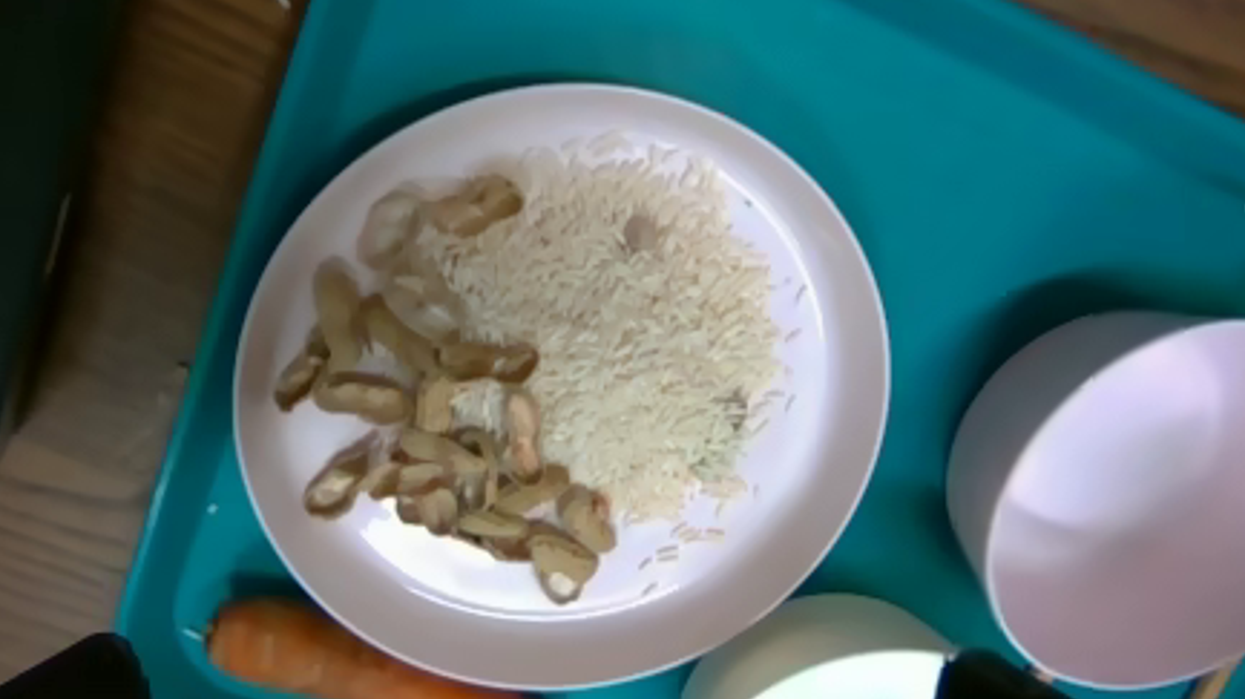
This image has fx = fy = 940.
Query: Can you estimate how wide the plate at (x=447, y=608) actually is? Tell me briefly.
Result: Just about 185 mm.
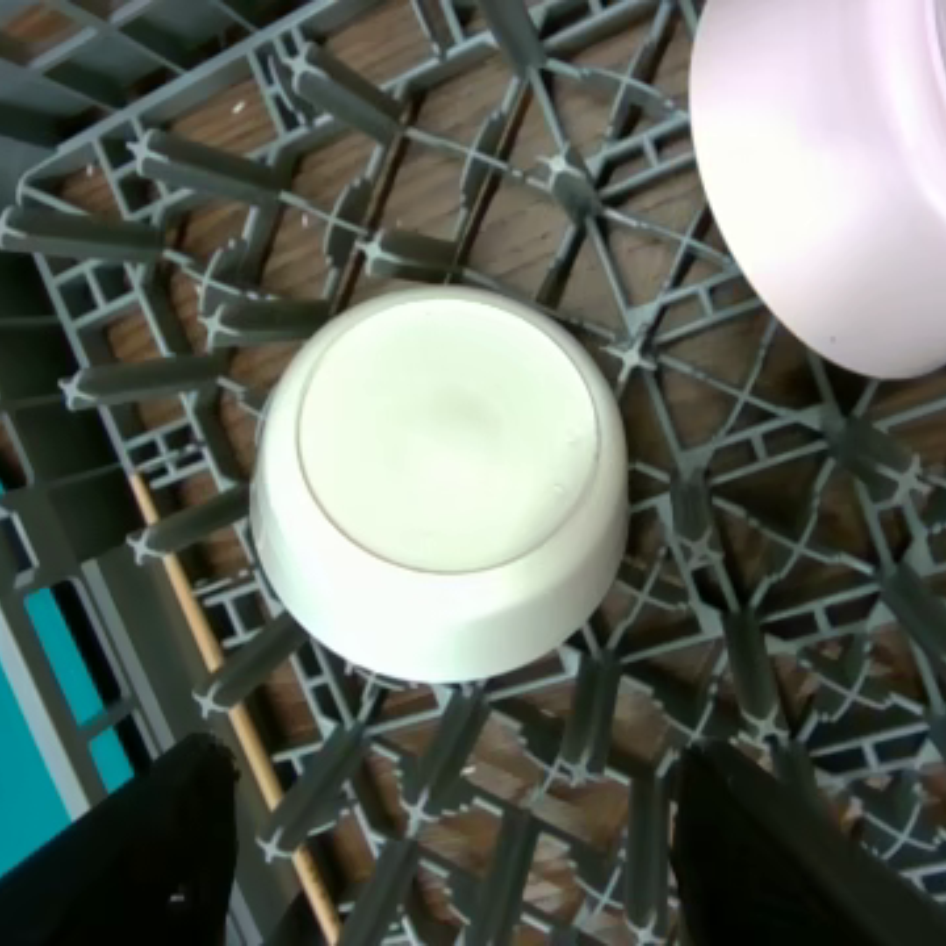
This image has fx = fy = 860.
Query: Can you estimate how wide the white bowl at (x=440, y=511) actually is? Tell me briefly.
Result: Just about 99 mm.
